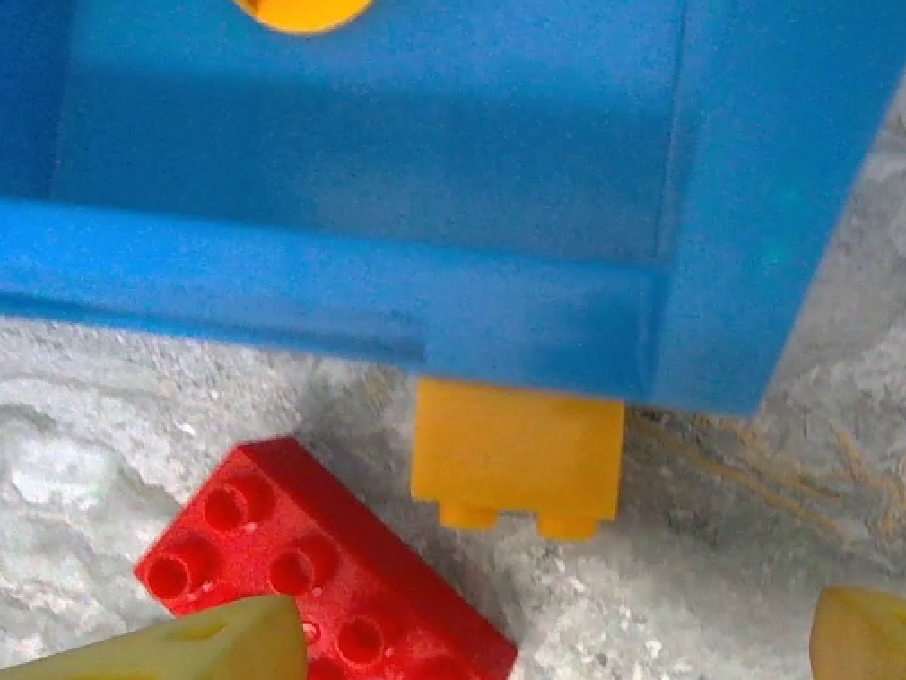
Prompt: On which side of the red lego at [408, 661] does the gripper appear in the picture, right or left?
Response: Right

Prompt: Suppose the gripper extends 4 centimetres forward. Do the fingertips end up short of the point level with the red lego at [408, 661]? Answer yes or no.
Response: No

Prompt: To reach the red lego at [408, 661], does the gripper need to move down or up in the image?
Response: Down

